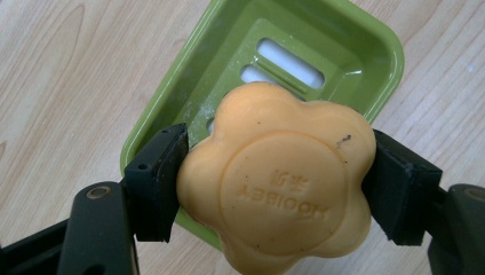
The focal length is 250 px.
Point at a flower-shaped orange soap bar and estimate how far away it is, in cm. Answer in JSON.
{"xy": [271, 174], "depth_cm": 6.0}
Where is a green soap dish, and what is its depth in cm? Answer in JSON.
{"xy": [320, 34], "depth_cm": 12.5}
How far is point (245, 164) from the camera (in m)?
0.06
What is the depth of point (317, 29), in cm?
12.4
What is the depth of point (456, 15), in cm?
14.0
